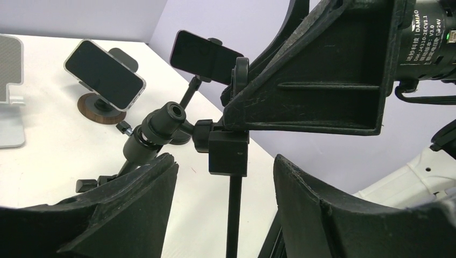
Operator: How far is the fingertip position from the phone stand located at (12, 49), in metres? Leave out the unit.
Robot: 0.376
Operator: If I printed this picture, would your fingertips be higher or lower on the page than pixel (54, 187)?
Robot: higher
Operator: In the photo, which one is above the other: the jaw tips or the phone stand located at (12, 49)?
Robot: the phone stand located at (12, 49)
